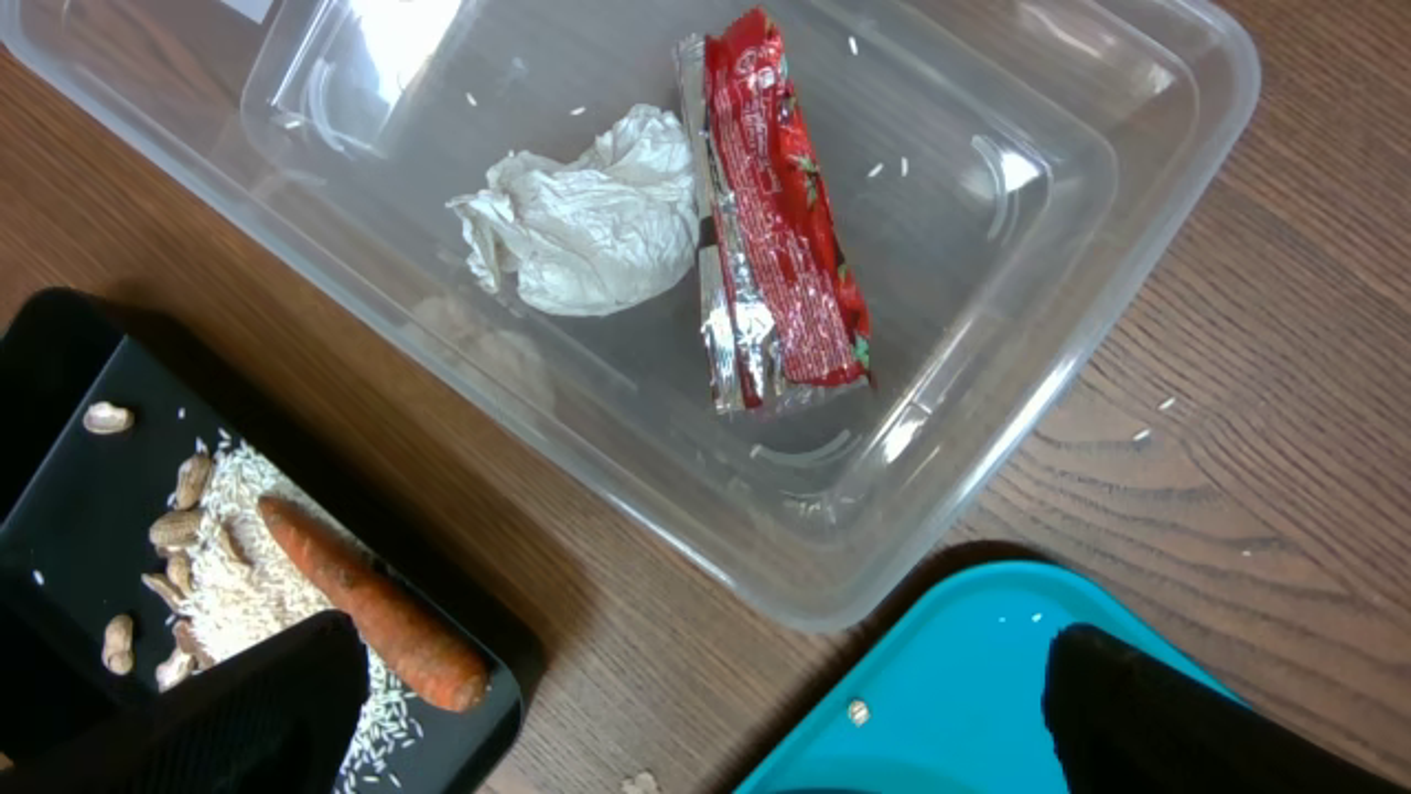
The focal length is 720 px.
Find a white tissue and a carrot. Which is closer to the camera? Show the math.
White tissue: pixel (580, 223), depth ≈ 24.8 cm
Carrot: pixel (437, 664), depth ≈ 28.8 cm
Compare the depths: 24.8 < 28.8
Closer: white tissue
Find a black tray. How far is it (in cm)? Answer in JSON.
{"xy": [84, 484], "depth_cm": 33.4}
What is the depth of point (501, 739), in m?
0.310
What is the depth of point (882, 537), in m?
0.281
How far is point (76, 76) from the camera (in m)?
0.318
